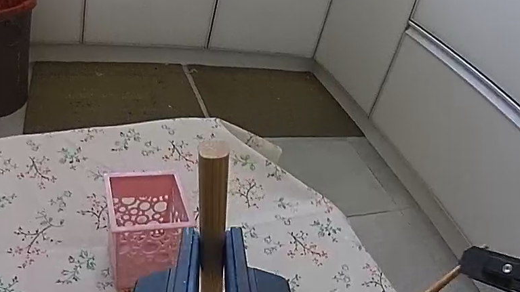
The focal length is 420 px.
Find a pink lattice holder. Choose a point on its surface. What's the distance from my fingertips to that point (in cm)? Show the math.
Where the fingertips would meet: pixel (214, 247), depth ≈ 13.1 cm
Pink lattice holder: pixel (137, 232), depth ≈ 35.5 cm
Ahead = object depth - fingertip depth = 35.5 - 13.1 = 22.4 cm
Right of the fingertips ≈ -6.7 cm
Down from the fingertips ≈ 4.7 cm
Distance = sqrt(ahead^2 + right^2 + down^2) = sqrt(22.4^2 + (-6.7)^2 + 4.7^2) = 23.8 cm
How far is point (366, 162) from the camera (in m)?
1.15
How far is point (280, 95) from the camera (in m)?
1.36
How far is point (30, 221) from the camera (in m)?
0.45
